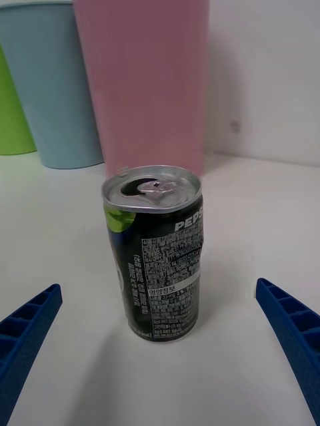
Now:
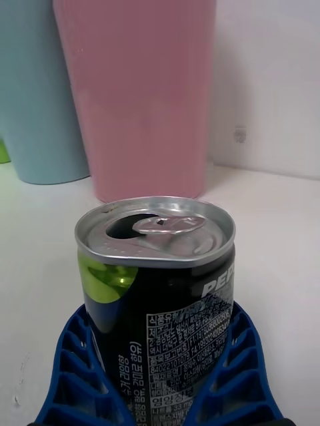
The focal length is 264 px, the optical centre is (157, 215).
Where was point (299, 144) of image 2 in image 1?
[287, 134]
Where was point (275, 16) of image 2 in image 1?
[263, 23]
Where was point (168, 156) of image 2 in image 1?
[168, 141]
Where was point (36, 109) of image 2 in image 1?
[59, 103]
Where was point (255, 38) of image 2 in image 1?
[246, 41]
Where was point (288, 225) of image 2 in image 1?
[270, 199]
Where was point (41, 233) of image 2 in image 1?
[63, 205]
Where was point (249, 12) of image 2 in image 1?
[240, 19]
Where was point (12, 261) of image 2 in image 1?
[40, 223]
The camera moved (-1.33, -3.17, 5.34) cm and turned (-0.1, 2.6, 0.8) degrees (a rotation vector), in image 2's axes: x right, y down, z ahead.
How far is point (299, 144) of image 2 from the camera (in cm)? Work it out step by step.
Same point in image 1: (287, 134)
Lens distortion: small
Corrected for the turn = (287, 134) rotated by (0.1, -2.6, -0.8) degrees = (271, 133)
Parallax in x = 271 - 299 = -28 px
Pixels from centre = 271 - 157 = 114 px
Depth = (focal length * move right - pixels from centre * move ahead) / parallax = (264 * (-1.33) - 114 * 5.34) / (-28) = (-351.12 - 608.76) / (-28) = -959.88 / (-28) = 34.3 cm
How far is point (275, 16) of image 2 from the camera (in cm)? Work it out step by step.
Same point in image 1: (263, 23)
Lens distortion: too large to triangulate
Depth by eye: about 29.0 cm
